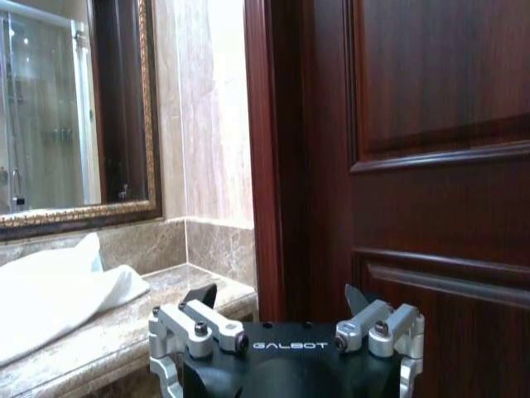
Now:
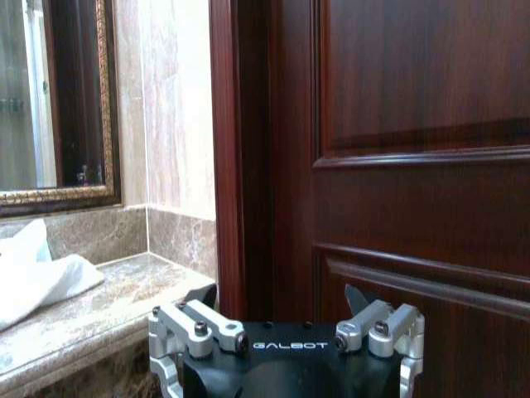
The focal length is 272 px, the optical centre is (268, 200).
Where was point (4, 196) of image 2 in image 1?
[64, 212]
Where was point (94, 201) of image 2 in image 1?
[139, 215]
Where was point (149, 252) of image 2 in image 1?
[188, 263]
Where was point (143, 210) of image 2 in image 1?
[182, 222]
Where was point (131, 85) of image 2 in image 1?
[170, 106]
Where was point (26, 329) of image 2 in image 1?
[87, 332]
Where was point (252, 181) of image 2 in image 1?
[289, 188]
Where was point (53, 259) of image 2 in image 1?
[104, 270]
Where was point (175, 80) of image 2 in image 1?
[212, 98]
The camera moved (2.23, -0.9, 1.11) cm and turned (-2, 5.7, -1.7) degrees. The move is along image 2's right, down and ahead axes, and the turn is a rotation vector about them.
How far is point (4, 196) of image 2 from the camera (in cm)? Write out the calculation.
Match in image 1: (64, 212)
Lens distortion: small
Corrected for the turn = (64, 212) rotated by (2, -5.7, 1.7) degrees = (18, 196)
Disparity in x = 18 - 4 = 14 px
Pixels from centre = 18 - 268 = -250 px
Depth = (focal length * move right - pixels from centre * move ahead) / disparity = (272 * 2.23 - (-250) * 1.11) / 14 = (606.56 - (-277.5)) / 14 = 884.06 / 14 = 63.1 cm
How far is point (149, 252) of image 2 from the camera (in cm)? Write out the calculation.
Match in image 1: (188, 263)
Lens distortion: small, but non-square pixels can throw off triangulation
Estimated depth: about 87.7 cm
